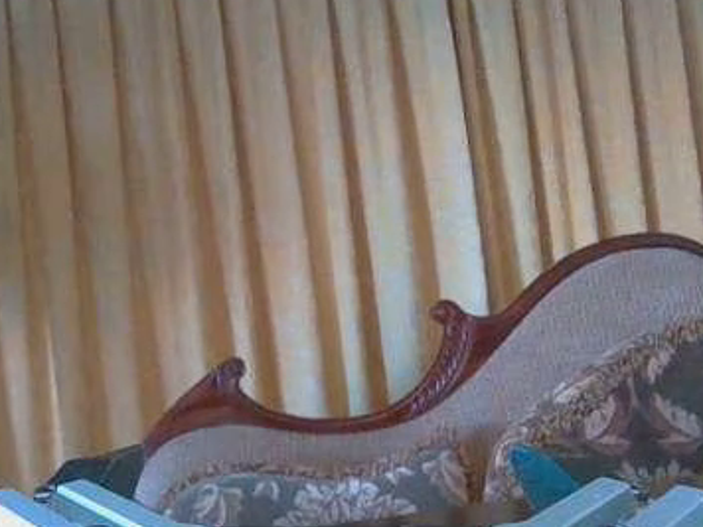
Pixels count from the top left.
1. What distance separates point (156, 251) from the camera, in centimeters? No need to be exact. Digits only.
247
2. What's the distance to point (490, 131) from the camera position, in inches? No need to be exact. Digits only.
104
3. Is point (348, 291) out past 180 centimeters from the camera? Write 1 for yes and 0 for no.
1
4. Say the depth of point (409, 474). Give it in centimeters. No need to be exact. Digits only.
174
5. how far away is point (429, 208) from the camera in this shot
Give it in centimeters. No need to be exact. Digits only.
257
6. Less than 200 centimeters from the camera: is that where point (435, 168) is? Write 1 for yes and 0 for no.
0
